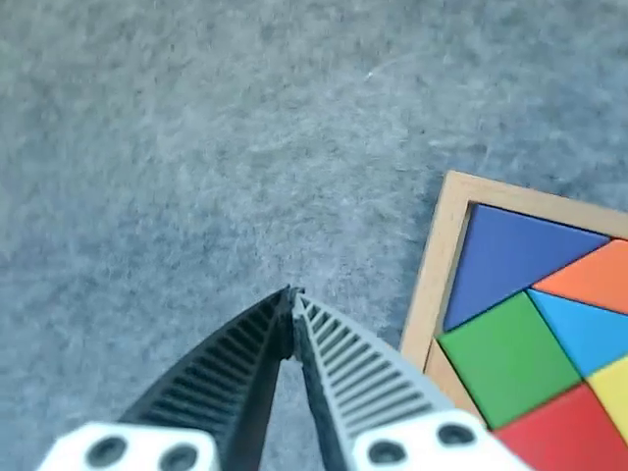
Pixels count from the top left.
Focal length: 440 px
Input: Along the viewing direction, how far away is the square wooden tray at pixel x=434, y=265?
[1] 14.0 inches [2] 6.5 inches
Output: 2
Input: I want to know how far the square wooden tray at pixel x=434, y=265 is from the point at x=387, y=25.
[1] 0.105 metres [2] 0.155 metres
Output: 1
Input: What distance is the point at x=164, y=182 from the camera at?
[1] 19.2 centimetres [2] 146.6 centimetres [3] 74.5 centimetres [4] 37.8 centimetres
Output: 1
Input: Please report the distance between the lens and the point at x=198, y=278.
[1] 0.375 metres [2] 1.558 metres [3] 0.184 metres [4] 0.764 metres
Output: 3
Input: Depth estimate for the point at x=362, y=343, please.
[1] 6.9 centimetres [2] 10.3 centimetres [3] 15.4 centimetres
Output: 2
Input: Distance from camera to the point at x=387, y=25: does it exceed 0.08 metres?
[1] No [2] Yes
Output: 2
